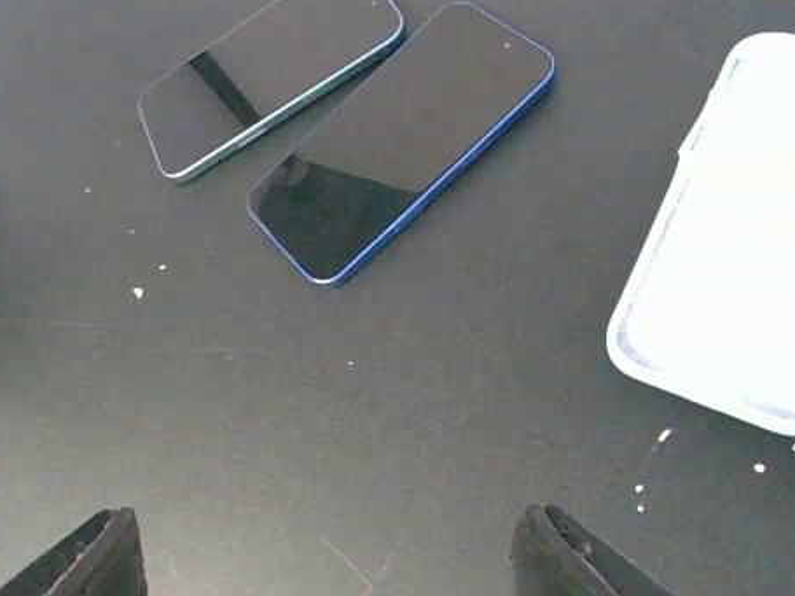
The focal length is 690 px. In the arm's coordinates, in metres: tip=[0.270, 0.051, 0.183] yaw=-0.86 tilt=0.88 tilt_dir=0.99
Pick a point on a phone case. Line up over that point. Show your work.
Phone case: pixel (741, 317)
Where the gripper would land: (477, 568)
Error right in the picture ≈ 0.101 m
Error up in the picture ≈ 0.084 m
Picture right, in the arm's axes = (cos(yaw), sin(yaw)) = (cos(-0.86), sin(-0.86)) = (0.652, -0.758)
Picture up, in the arm's axes = (-sin(yaw), cos(yaw)) = (0.758, 0.652)
Move = error right × picture right + error up × picture up = 0.101 × (0.652, -0.758) + 0.084 × (0.758, 0.652) = (0.130, -0.022) m
Goal = tip + move = (0.270, 0.051) + (0.130, -0.022) = (0.400, 0.029) m
Length of the move = √(0.130² + (-0.022)²) = 0.132 m
Lined up before the move (within 0.02 m)? 0.132 ≥ 0.02, so no
